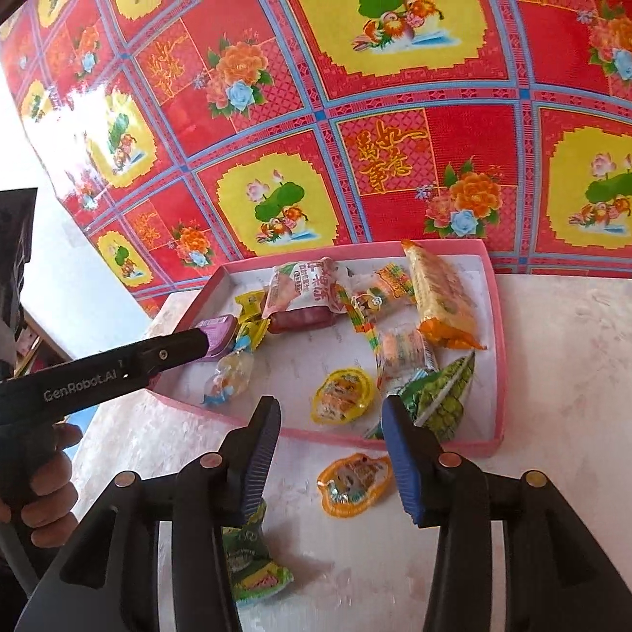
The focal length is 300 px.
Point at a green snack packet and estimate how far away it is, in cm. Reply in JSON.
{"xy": [250, 559], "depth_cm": 12.0}
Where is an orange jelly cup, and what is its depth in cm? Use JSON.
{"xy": [354, 484], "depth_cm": 14.3}
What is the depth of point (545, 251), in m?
0.21
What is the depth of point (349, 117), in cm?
17.6
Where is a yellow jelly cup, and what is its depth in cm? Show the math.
Location: (343, 396)
Opposite edges: (313, 396), (375, 396)
Size in the image = 375 - 313 = 62 px
Real size ~ 3.9 cm
Depth = focal length * real size / size in the image = 300 * 3.9 / 62 = 18.9 cm
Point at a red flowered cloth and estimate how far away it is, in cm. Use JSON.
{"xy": [381, 146], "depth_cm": 18.8}
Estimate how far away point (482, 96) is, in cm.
13.4
